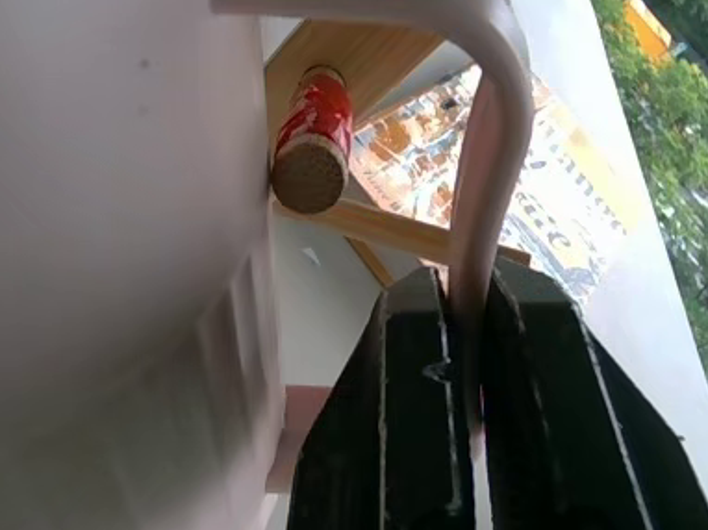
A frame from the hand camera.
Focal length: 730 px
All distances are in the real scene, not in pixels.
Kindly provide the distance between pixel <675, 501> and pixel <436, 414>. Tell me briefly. It comes to 21 mm.
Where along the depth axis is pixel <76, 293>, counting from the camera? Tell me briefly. 68 mm from the camera.
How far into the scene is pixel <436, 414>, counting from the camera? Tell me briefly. About 66 mm from the camera.
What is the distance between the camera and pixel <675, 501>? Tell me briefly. It's 62 mm away.
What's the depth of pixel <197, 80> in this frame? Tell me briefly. Close to 69 mm.
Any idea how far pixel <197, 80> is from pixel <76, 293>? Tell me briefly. Approximately 22 mm.
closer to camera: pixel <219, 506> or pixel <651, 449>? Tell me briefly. Pixel <651, 449>, it seems.
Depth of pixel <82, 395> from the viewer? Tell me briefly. It's roughly 74 mm from the lens.
